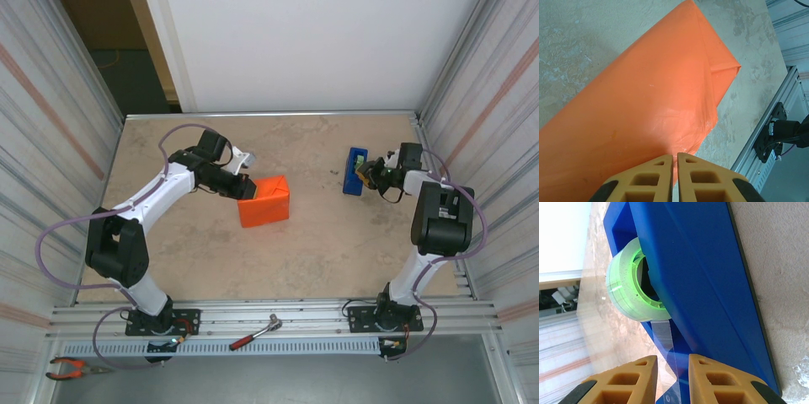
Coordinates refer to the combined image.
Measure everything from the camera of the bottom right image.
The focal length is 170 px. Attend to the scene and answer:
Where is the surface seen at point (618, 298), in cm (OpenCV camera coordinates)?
(-2.7, -0.2, 8.4)

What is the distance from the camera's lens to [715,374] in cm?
7.2

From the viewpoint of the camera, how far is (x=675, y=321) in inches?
3.33

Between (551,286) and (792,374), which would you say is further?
(551,286)

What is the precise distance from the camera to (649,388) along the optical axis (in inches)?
2.72

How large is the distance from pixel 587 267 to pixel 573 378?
0.613m

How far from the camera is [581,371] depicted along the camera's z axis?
810 mm

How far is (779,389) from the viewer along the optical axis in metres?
0.105

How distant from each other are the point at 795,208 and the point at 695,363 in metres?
0.094

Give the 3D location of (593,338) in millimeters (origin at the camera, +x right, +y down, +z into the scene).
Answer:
(-296, 135, 614)

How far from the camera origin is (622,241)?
0.107m

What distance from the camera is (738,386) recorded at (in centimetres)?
6.0

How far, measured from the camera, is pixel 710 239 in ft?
0.298

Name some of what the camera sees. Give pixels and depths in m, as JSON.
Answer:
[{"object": "tape strip", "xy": [664, 336], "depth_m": 0.092}]

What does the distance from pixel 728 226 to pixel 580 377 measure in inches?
37.12

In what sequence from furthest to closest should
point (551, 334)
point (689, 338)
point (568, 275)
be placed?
1. point (551, 334)
2. point (568, 275)
3. point (689, 338)

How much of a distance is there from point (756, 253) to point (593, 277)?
42.0cm
